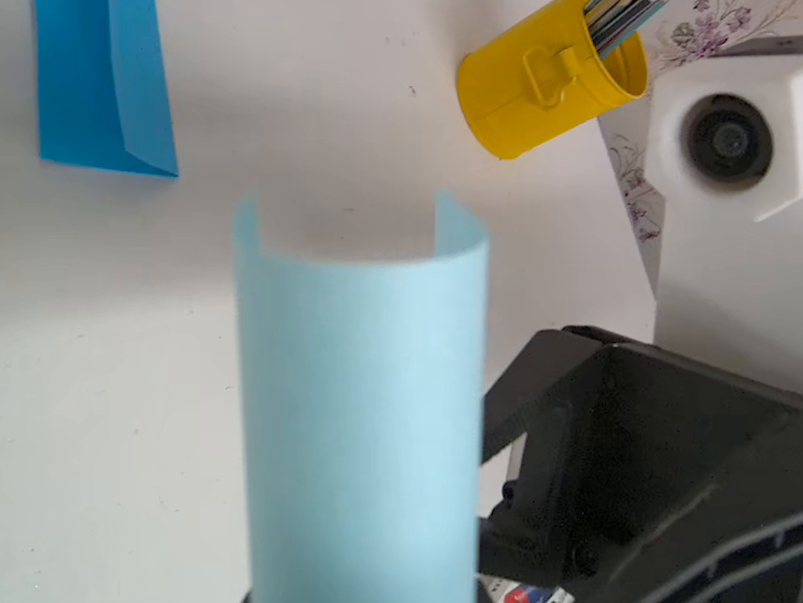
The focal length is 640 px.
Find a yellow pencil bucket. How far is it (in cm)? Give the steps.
Location: (536, 84)
Endpoints: (517, 23), (581, 123)
Size in pixels = sqrt((581 - 517)**2 + (123 - 23)**2) = 119 px
Physical size ~ 8.5 cm
Distance = focal length * physical size / size in pixels = 640 * 8.5 / 119 = 45.7 cm
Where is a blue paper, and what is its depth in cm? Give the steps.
Location: (101, 77)
Endpoints: (37, 47), (158, 31)
Size in pixels = sqrt((158 - 37)**2 + (47 - 31)**2) = 122 px
Physical size ~ 5.8 cm
Distance = focal length * physical size / size in pixels = 640 * 5.8 / 122 = 30.4 cm
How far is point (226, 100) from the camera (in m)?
0.361
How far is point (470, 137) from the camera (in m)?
0.519
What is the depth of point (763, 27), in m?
0.671
